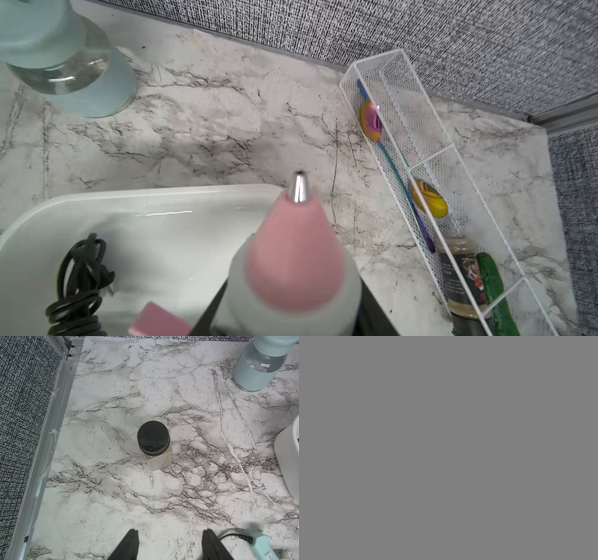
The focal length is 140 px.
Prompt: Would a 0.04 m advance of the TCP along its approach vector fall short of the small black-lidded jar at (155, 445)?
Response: Yes.

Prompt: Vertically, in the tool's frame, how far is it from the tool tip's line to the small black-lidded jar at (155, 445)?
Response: Up: 0.022 m.

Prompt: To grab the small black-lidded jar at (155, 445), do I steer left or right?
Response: Left.

